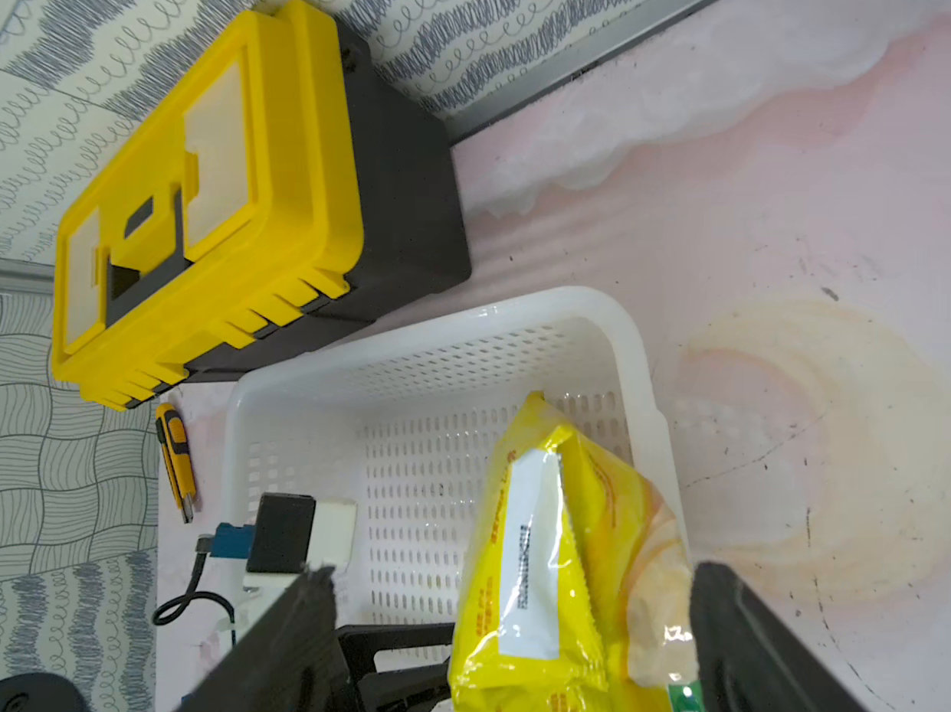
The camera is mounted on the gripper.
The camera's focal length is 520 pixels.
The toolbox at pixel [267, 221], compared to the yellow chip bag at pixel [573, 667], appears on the left side in the image.
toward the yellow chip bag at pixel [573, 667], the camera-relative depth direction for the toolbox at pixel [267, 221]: closer
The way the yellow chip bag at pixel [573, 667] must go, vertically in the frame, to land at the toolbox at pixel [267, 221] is up.
